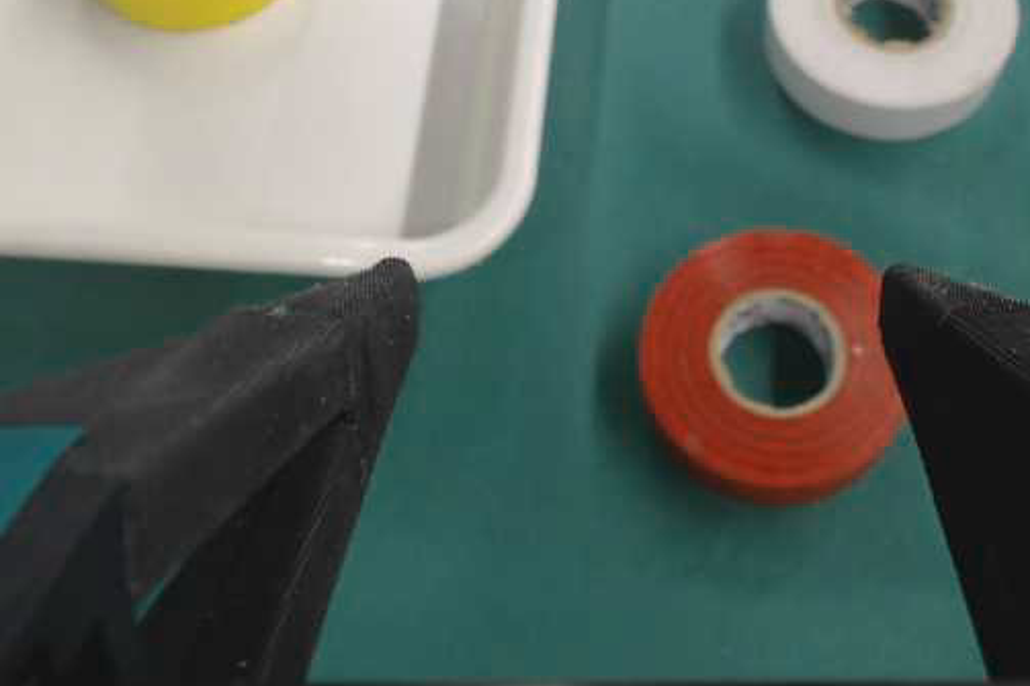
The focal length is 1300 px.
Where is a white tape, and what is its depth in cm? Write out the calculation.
Pixel: (904, 80)
Edges: (766, 23), (1018, 23)
Span in pixels = 1018 - 766 = 252 px
True span ~ 7.7 cm
Distance from the camera = focal length * true span / span in pixels = 1300 * 7.7 / 252 = 39.7 cm
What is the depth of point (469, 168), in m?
0.388
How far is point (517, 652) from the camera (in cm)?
33.5
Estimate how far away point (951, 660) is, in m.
0.335
